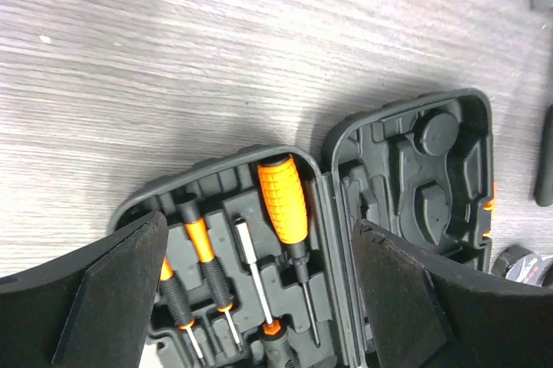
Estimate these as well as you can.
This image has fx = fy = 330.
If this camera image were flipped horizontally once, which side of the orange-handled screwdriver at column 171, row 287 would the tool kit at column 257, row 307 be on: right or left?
Left.
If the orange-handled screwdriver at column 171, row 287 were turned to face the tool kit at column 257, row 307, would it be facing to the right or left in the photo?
Right.
